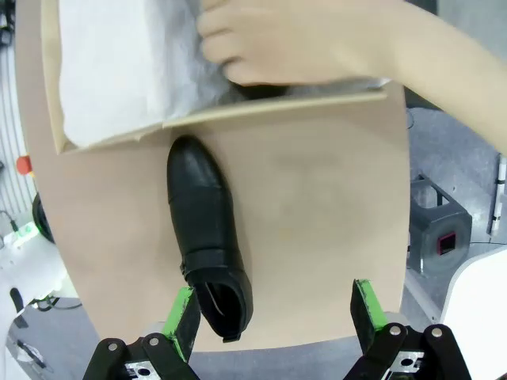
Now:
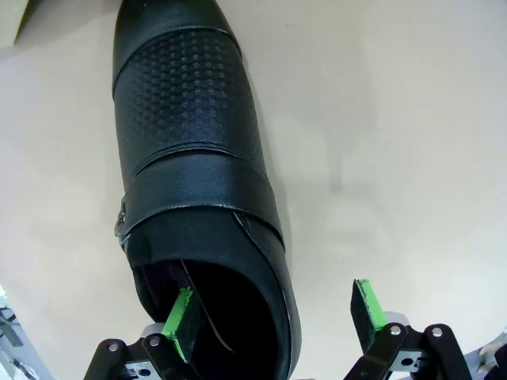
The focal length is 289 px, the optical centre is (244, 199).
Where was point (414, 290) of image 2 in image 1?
[322, 290]
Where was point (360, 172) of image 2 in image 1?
[292, 237]
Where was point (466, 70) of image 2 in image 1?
[354, 189]
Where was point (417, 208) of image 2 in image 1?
[320, 253]
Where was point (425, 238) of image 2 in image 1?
[325, 266]
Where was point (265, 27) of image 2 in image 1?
[251, 172]
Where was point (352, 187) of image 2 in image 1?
[288, 243]
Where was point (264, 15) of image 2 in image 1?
[251, 165]
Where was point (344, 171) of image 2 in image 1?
[284, 237]
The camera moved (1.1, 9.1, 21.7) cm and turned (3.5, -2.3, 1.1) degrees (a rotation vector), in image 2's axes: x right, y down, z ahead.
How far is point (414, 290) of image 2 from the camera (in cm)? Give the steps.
Same point in image 1: (322, 290)
Lens distortion: too large to triangulate
Depth by eye ≈ 18.1 cm
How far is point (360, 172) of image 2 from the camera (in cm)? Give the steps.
Same point in image 1: (292, 237)
Lens distortion: too large to triangulate
Depth by eye ≈ 16.8 cm
